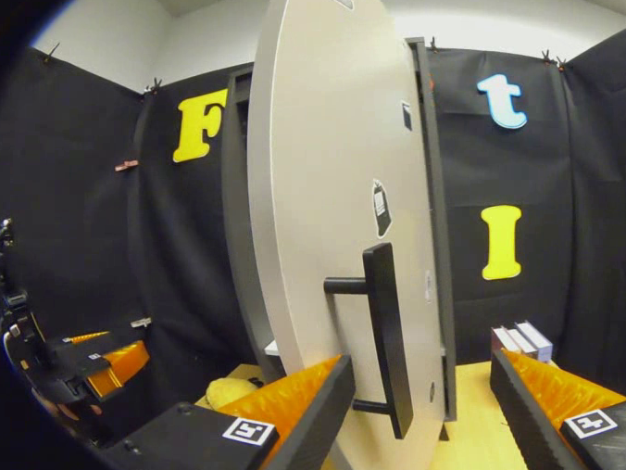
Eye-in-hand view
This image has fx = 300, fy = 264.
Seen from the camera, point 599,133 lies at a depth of 54.2 centimeters.
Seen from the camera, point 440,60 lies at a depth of 80.8 centimeters.
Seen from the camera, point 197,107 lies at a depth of 99.3 centimeters.
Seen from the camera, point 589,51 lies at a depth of 46.5 centimeters.
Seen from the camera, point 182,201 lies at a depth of 100.5 centimeters.
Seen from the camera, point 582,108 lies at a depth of 59.6 centimeters.
